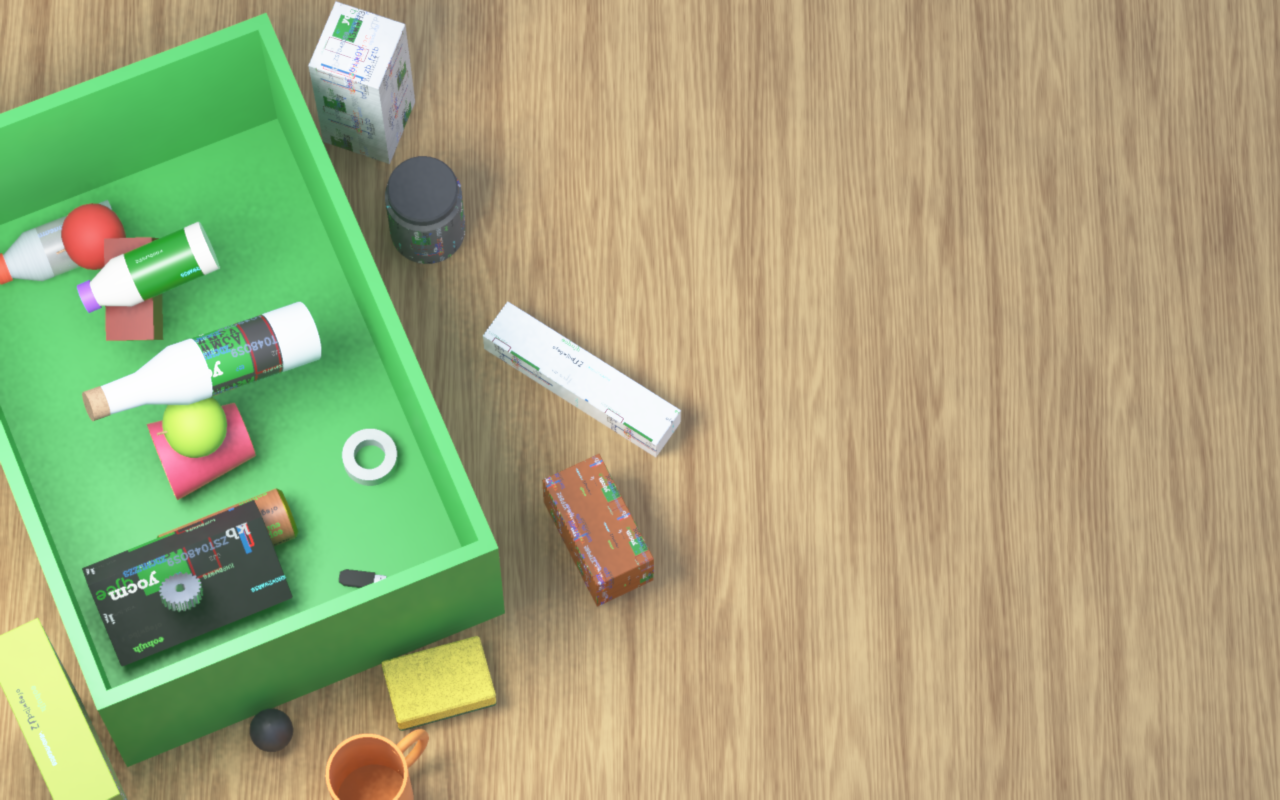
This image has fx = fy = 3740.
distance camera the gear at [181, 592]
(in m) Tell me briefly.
Around 3.61 m.
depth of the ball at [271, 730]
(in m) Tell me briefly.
Its depth is about 3.63 m.
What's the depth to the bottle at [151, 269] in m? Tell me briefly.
The bottle at [151, 269] sits about 3.64 m away.
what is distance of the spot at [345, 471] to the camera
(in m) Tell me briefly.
It's about 3.76 m away.
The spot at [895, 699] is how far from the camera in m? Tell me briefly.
3.68 m, roughly.
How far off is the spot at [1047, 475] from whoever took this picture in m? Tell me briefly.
The camera is 3.76 m from the spot at [1047, 475].
